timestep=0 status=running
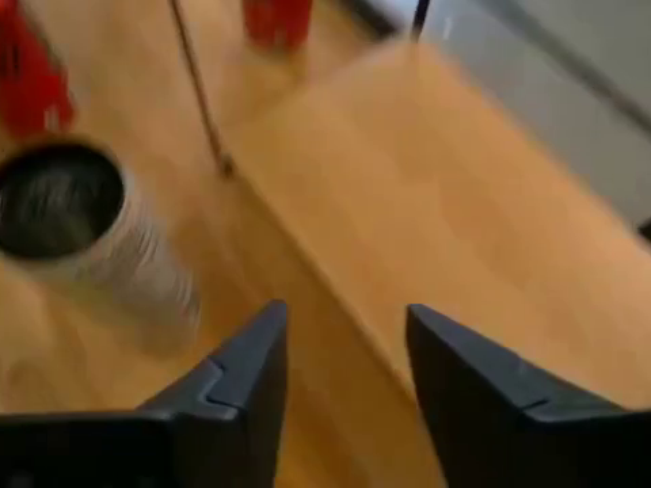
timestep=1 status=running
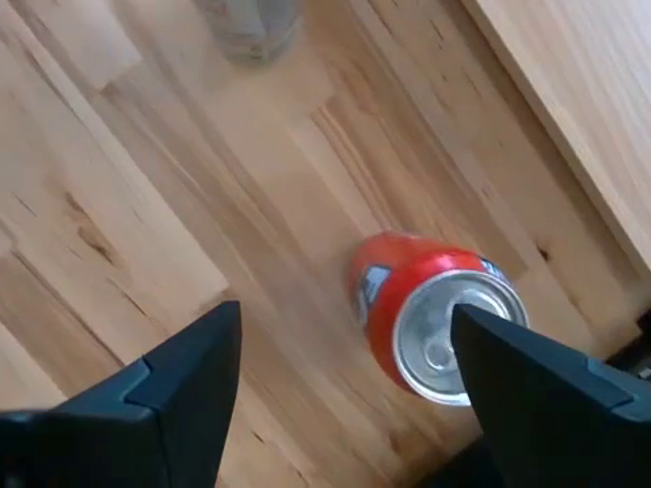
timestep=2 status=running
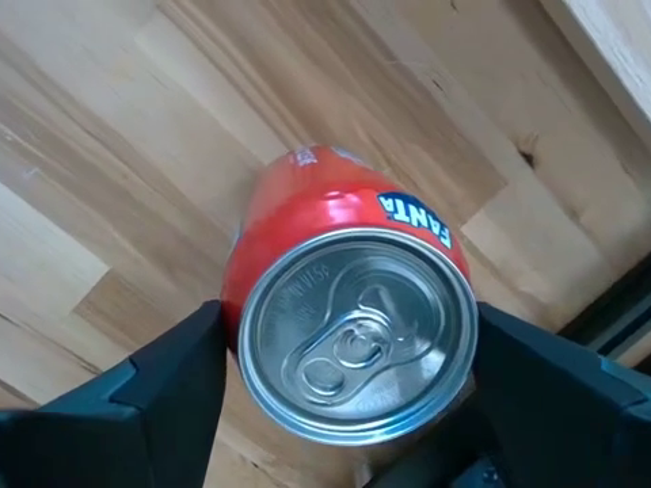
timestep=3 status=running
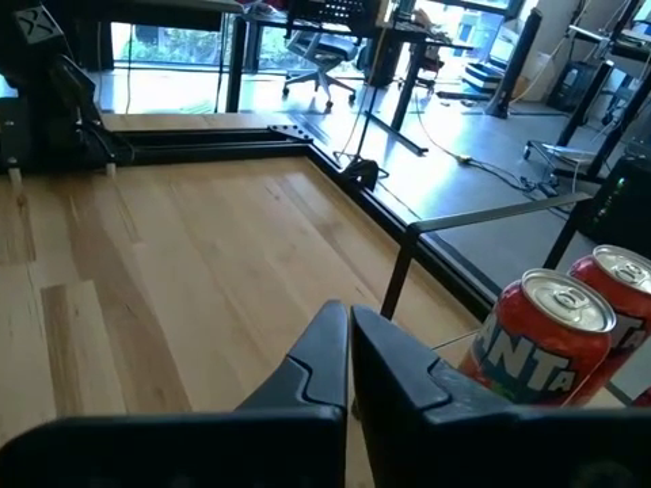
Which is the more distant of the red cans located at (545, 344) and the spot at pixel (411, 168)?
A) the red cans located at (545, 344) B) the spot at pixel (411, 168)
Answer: B) the spot at pixel (411, 168)
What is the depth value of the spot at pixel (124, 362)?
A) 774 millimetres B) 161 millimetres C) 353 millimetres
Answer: C) 353 millimetres
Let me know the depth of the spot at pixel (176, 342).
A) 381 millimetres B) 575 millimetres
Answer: A) 381 millimetres
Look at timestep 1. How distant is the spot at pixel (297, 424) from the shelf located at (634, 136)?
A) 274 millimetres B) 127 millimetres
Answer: A) 274 millimetres
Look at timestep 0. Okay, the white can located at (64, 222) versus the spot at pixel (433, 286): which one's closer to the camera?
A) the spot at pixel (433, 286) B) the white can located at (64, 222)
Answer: B) the white can located at (64, 222)
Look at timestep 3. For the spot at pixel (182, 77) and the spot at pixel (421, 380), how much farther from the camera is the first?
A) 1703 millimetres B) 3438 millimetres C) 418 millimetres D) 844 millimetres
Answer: B) 3438 millimetres
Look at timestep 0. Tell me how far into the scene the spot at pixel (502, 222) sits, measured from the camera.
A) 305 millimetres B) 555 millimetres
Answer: A) 305 millimetres
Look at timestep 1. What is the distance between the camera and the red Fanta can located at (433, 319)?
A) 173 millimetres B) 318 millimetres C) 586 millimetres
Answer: A) 173 millimetres
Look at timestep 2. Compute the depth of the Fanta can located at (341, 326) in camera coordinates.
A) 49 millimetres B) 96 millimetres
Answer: B) 96 millimetres
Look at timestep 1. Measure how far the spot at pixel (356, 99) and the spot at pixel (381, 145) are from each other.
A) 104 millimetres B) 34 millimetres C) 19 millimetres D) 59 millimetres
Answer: B) 34 millimetres
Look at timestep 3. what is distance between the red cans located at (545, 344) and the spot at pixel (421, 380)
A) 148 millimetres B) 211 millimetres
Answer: B) 211 millimetres
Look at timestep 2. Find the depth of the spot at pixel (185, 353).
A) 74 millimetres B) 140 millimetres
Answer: A) 74 millimetres
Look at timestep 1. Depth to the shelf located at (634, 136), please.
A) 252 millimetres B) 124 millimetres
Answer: A) 252 millimetres
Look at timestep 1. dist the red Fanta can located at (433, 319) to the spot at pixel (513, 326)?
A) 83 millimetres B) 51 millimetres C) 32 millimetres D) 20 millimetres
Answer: A) 83 millimetres
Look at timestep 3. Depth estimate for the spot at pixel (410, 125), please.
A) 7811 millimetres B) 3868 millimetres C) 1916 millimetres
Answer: B) 3868 millimetres
